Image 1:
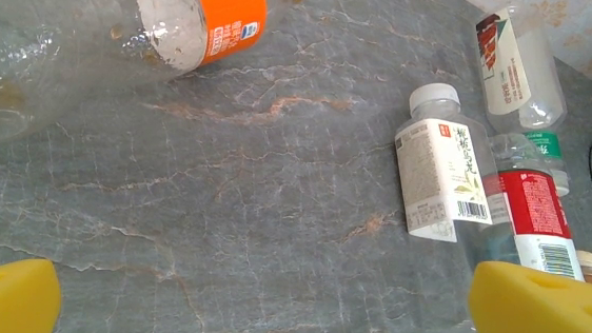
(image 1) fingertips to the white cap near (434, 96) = 29.8 centimeters
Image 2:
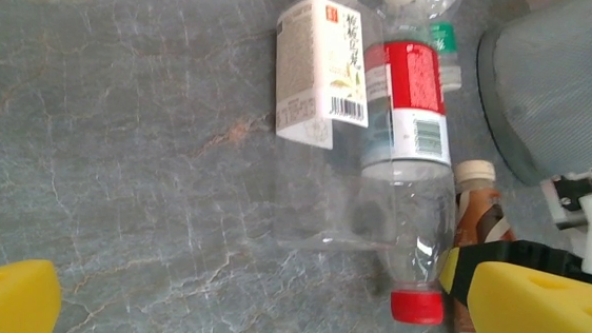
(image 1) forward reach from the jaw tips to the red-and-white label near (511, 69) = 33.2 centimeters
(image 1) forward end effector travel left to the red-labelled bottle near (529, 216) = 18.8 centimeters
